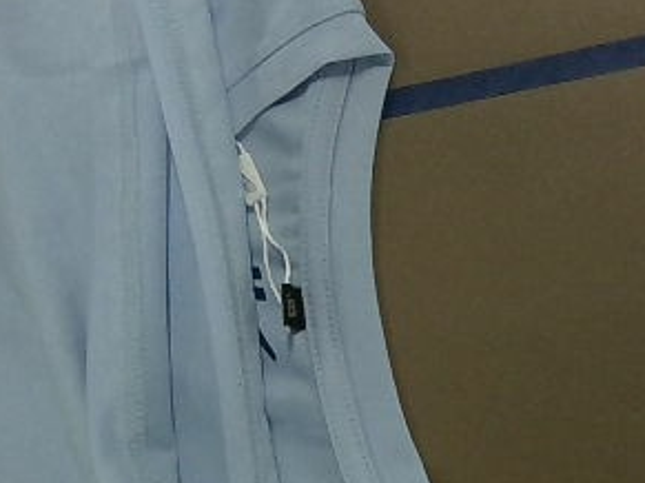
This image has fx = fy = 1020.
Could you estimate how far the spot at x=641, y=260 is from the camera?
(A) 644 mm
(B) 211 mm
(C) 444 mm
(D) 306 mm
D
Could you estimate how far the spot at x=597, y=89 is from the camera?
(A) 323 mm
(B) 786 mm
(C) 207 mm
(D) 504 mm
A
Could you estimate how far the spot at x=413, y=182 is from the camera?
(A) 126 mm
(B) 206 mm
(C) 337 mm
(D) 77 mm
C
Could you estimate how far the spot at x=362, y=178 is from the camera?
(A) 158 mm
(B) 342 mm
B
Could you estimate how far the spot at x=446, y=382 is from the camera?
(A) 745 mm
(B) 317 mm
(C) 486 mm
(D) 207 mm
B
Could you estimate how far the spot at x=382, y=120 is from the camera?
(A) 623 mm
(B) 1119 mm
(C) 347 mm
C
